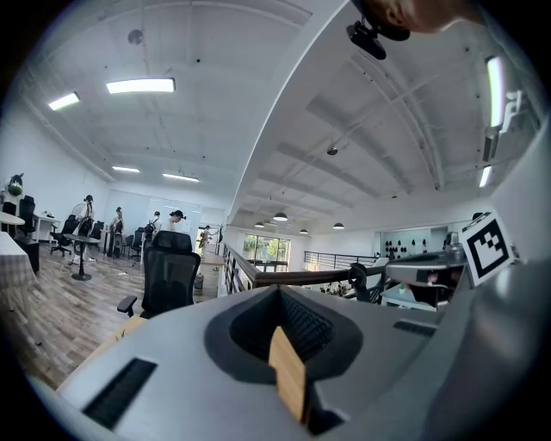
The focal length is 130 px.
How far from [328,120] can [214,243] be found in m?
4.962

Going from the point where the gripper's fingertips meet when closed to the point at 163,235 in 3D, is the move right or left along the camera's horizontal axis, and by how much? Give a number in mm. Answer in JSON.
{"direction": "left", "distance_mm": 994}

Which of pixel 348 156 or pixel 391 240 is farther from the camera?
pixel 391 240

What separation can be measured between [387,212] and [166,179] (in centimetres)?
907.3

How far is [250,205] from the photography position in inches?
247.29

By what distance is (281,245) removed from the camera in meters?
6.761

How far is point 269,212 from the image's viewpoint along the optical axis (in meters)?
6.658

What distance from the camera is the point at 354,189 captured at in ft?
15.073

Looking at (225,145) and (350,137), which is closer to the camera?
(350,137)

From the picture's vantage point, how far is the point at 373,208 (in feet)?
16.823

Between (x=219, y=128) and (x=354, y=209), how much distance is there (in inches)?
249.64

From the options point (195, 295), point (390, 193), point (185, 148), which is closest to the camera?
point (195, 295)

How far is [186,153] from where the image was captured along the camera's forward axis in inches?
128.72

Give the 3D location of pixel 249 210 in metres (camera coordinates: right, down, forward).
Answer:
(-1.370, -0.567, 6.609)

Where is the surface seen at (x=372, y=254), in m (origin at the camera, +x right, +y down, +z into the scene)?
(4.428, 1.516, 5.042)

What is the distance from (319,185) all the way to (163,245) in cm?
484.9

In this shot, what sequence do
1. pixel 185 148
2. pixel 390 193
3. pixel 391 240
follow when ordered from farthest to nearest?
pixel 391 240 → pixel 390 193 → pixel 185 148

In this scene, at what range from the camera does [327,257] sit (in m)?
6.355

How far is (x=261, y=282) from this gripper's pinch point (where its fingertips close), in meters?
0.598

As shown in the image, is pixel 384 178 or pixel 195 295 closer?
pixel 195 295

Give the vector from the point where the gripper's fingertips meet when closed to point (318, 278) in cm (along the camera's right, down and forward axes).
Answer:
(27.7, 32.4, 68.1)

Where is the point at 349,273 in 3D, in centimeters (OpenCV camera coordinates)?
(54.4, 38.2, 83.7)

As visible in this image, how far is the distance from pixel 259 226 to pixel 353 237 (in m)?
4.774

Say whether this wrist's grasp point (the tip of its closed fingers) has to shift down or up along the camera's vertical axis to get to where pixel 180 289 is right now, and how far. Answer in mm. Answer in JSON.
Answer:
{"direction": "down", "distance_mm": 549}

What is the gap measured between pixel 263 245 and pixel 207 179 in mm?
4043

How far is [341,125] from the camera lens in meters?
2.065

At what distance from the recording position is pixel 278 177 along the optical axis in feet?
14.502
